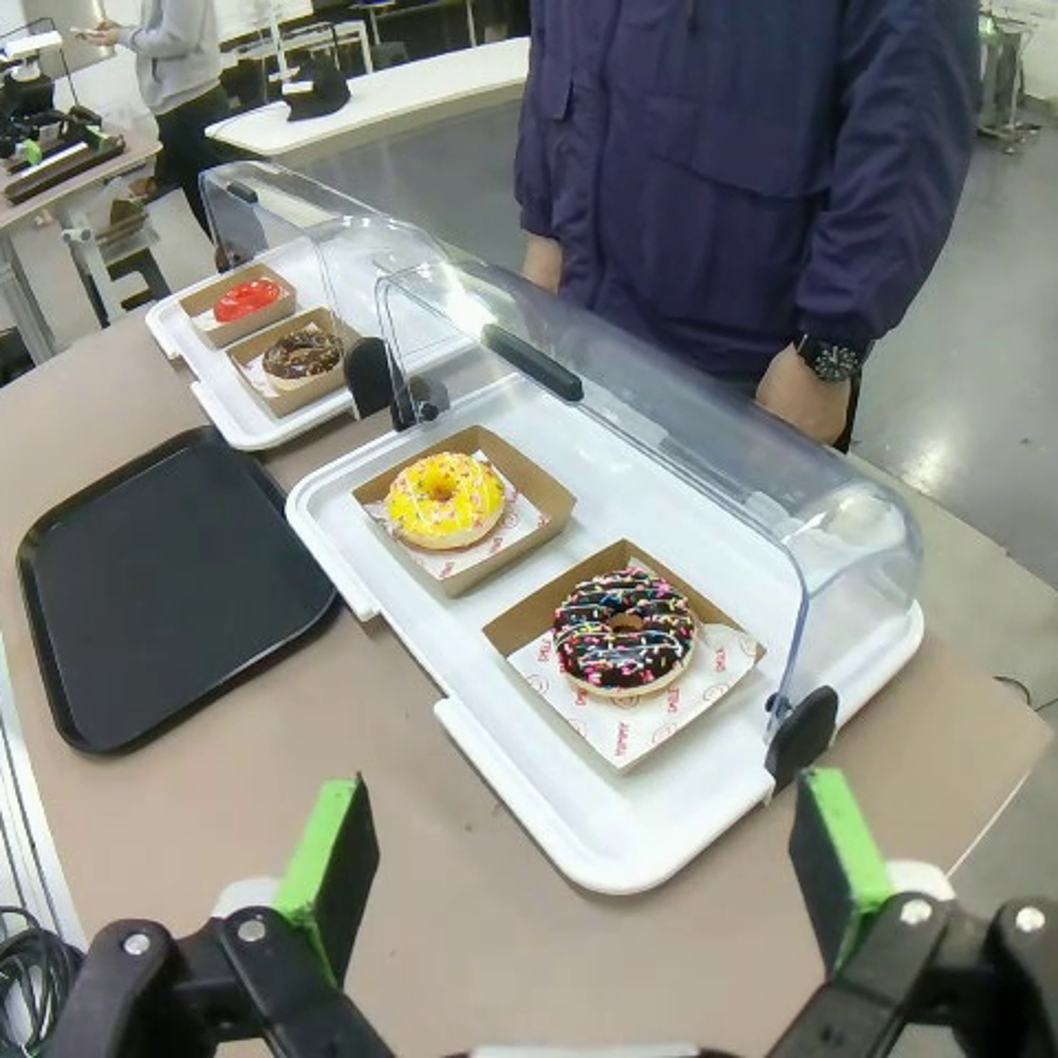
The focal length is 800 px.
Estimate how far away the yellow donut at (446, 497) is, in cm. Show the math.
Physical size: about 9.3 cm
Opposite edges: (386, 501), (503, 501)
Apparent size = 503 - 386 = 117 px
Depth = focal length * physical size / apparent size = 800 * 9.3 / 117 = 63.6 cm
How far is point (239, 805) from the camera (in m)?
0.485
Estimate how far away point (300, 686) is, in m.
0.550
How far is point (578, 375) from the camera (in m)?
0.451
